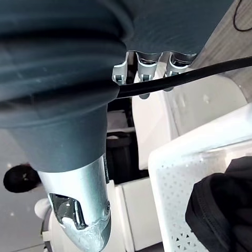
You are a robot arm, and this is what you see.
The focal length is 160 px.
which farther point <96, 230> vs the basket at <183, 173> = the basket at <183, 173>
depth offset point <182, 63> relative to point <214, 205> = -3.1 cm
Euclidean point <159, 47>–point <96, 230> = 9.4 cm
